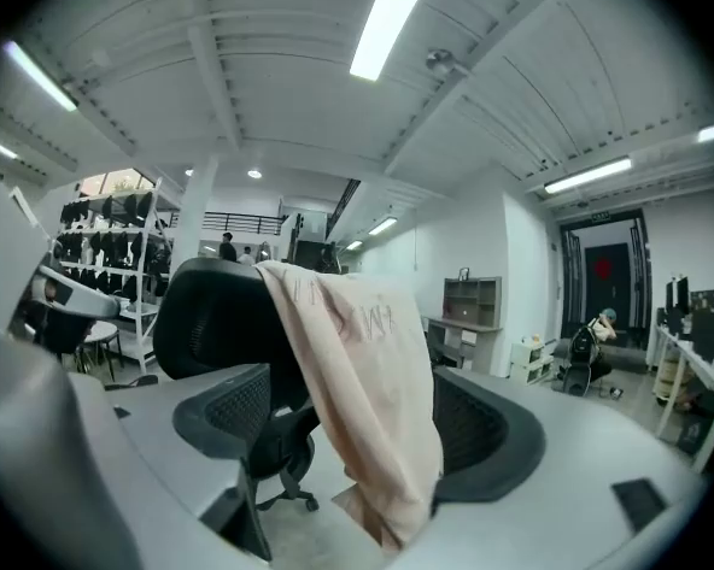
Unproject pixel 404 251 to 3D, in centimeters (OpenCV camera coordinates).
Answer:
(108.0, -75.9, 399.7)

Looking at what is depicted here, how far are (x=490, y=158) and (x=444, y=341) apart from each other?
2.713 metres

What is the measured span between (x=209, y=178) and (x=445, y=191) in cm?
351.8

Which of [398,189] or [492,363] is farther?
[398,189]

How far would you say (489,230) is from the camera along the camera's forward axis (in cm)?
206.0

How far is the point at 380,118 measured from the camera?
1538 millimetres

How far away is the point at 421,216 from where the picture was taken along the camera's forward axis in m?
3.464

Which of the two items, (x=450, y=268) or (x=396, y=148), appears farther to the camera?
(x=450, y=268)

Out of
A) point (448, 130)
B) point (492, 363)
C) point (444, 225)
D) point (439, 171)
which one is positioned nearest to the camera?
point (448, 130)

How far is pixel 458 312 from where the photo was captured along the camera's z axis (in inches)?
95.96

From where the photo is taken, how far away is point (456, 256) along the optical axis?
2.608m

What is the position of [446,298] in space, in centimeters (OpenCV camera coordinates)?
(139.2, 21.2, 266.5)

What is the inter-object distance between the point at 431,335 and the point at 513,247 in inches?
64.49

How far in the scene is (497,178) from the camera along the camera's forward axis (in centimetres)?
186.1

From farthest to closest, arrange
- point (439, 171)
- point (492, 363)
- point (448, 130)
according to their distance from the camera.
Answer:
point (439, 171)
point (492, 363)
point (448, 130)

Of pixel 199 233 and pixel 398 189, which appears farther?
pixel 398 189

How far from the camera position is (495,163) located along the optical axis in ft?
6.094

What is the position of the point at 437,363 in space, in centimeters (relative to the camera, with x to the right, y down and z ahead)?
(112.7, 110.5, 234.9)

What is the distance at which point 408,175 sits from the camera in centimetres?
241.6

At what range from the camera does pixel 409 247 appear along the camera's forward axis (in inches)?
150.53

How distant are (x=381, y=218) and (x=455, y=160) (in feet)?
8.177

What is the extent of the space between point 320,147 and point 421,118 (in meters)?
1.361

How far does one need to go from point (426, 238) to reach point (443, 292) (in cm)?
112.3
